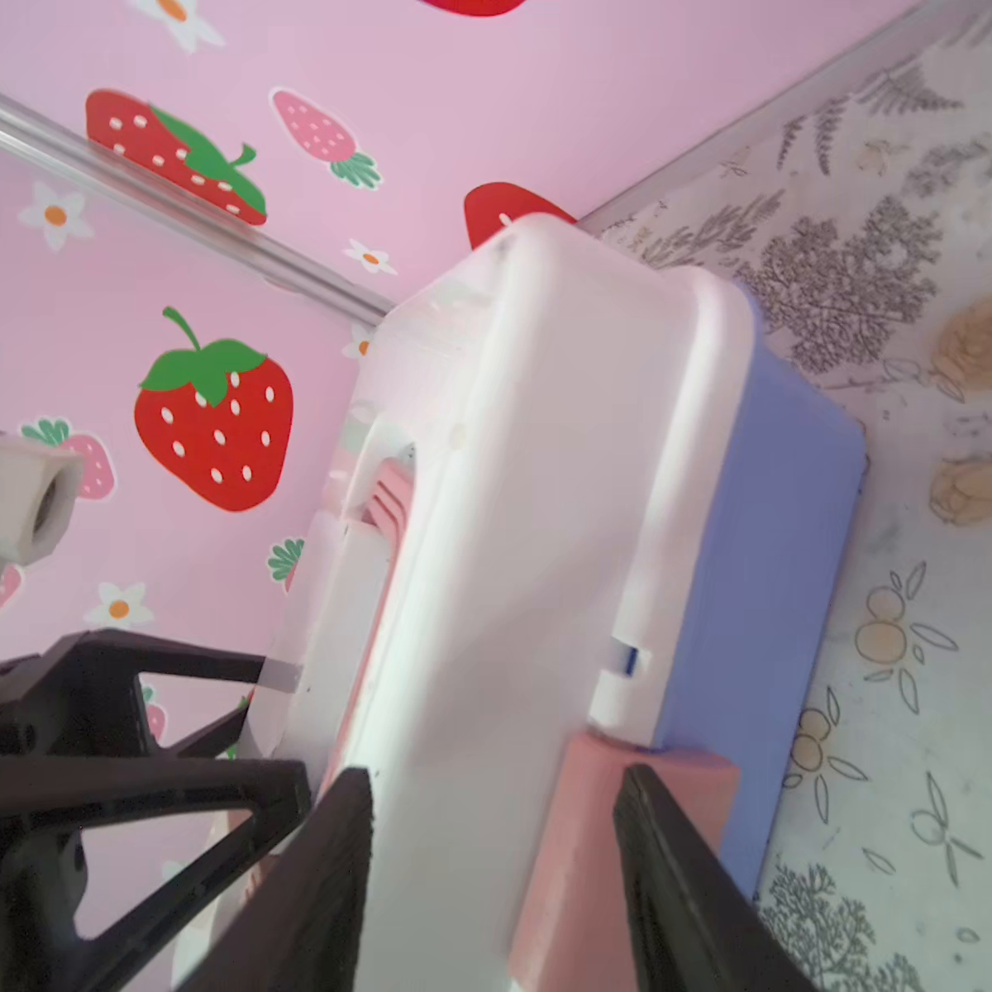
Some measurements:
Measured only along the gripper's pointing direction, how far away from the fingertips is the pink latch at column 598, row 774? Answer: About 1.6 cm
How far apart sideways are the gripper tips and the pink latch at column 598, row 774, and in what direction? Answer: Right: 2.2 cm
